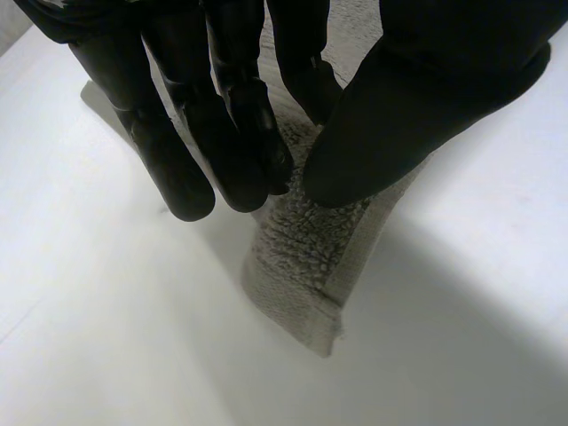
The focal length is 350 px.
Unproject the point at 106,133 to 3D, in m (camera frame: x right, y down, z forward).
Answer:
(-0.147, -0.068, 0.286)

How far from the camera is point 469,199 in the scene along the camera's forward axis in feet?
0.491

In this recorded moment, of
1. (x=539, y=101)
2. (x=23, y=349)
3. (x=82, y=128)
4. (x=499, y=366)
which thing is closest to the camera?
(x=499, y=366)

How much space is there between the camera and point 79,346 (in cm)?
20.8

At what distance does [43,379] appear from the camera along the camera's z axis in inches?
8.33

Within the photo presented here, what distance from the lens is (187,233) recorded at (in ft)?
0.675

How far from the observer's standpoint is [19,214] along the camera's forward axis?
299mm

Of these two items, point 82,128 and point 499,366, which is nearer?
point 499,366

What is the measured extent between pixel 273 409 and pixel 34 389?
0.162 m

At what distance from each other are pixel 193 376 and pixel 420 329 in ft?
0.364

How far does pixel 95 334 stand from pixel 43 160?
0.658 feet

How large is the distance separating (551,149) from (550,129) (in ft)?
0.033

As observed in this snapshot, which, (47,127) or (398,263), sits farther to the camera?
(47,127)

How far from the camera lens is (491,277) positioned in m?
0.137

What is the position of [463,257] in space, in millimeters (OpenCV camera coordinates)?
(73, 17, 142)

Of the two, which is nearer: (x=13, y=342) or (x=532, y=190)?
(x=532, y=190)

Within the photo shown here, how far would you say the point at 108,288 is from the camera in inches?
8.46

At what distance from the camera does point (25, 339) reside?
228mm

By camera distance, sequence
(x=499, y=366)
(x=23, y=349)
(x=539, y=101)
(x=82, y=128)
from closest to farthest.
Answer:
(x=499, y=366) < (x=539, y=101) < (x=23, y=349) < (x=82, y=128)

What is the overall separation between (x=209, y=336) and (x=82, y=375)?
89 millimetres

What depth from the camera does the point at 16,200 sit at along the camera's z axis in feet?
1.026

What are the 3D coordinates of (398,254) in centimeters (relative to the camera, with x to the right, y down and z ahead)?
(4.9, 1.7, 15.0)

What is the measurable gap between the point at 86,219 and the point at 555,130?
281 millimetres
